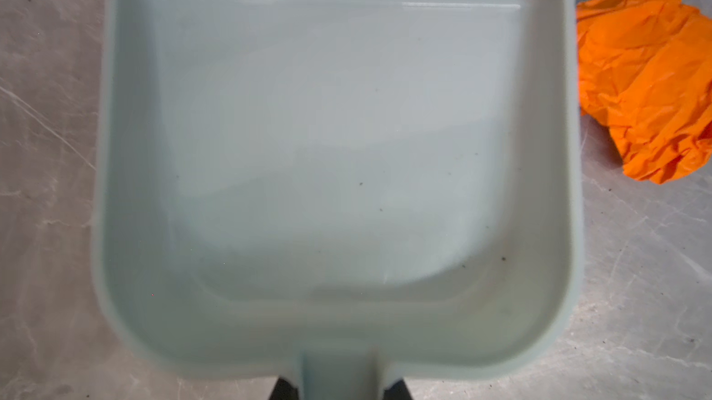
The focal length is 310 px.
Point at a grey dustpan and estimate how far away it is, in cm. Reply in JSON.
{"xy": [340, 133], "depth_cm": 9.7}
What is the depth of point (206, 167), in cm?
9.6
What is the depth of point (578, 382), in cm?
18.4
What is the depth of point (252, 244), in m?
0.10
